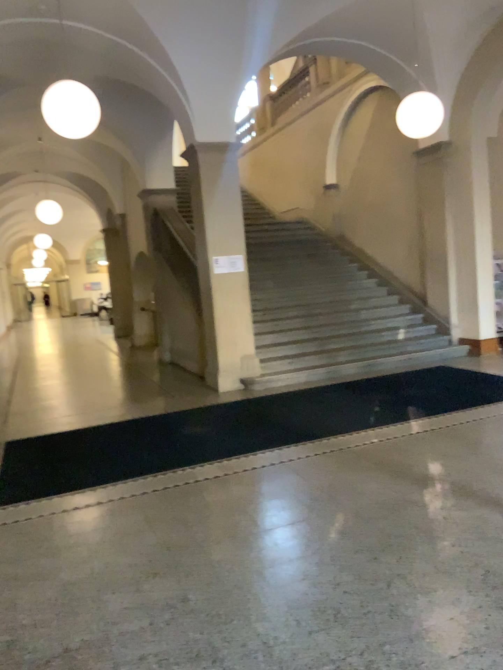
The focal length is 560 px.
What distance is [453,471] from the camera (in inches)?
159

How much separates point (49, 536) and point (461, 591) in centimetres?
244

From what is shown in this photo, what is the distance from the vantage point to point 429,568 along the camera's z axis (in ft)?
9.25

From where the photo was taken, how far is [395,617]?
8.07 ft

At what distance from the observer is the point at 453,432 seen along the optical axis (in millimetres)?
4883

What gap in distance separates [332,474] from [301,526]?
89 centimetres

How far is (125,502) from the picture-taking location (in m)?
3.99

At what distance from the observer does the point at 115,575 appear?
9.85 feet

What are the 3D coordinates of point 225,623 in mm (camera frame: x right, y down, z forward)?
(-114, 1341, 2539)

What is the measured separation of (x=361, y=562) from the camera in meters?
2.92

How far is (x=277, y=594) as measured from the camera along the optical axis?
271 centimetres

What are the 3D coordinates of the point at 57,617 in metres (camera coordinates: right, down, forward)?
(-0.91, 1.38, 2.66)

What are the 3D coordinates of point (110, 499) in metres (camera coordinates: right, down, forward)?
(-1.02, 1.25, 4.06)

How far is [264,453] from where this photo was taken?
15.9 ft
